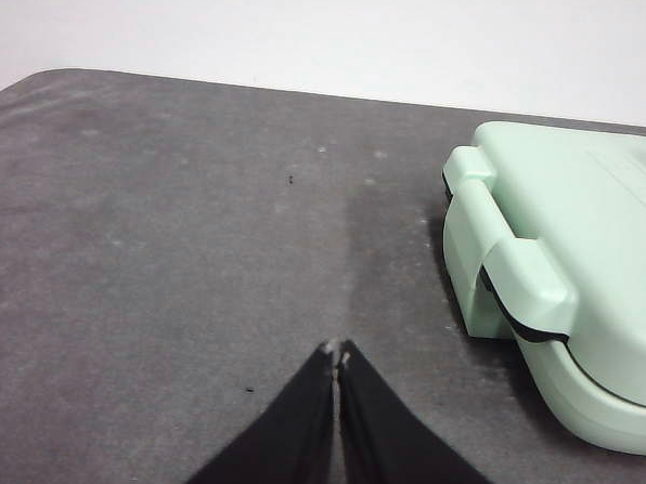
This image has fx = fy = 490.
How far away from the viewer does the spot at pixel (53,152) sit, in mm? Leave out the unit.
460
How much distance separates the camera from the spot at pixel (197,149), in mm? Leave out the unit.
494
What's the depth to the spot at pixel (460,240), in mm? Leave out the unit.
311
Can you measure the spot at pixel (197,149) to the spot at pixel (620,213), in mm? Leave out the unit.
375
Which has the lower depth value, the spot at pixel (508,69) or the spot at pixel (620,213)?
spot at pixel (620,213)
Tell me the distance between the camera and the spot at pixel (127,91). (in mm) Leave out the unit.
622
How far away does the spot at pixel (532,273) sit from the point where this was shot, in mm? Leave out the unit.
227
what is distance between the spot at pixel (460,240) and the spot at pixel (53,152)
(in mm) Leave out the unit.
374
